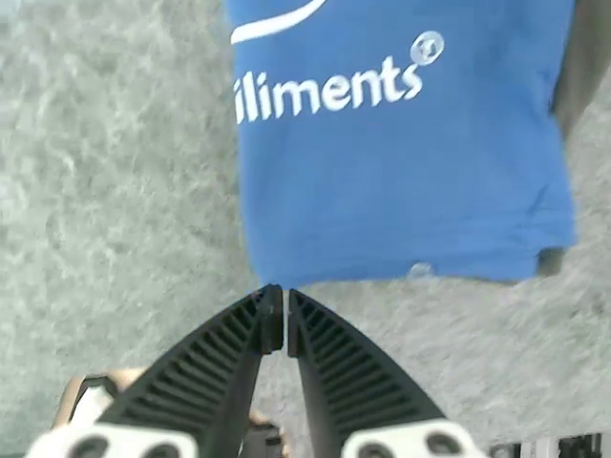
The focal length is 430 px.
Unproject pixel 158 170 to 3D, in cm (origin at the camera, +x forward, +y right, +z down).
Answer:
(22.7, -8.3, -3.1)

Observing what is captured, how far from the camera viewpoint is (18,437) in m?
0.272

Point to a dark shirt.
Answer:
(579, 57)

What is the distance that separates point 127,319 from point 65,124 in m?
0.112

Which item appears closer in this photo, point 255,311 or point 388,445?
point 388,445

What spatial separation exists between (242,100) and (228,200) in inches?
2.53

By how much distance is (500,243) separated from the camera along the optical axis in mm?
203

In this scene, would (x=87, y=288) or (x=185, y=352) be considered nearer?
(x=185, y=352)

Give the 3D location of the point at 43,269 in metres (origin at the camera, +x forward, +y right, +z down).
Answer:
(0.239, -0.150, 0.022)

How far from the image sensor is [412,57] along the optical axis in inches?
7.48

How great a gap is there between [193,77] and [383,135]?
99 mm

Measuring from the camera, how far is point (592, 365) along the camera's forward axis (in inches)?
11.31

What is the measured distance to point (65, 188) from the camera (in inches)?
8.93

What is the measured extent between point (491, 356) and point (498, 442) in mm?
71

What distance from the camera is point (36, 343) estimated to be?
253mm

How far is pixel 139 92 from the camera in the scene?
216mm

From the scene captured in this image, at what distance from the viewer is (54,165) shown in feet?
0.732

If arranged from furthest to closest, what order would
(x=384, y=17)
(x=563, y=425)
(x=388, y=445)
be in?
1. (x=563, y=425)
2. (x=384, y=17)
3. (x=388, y=445)
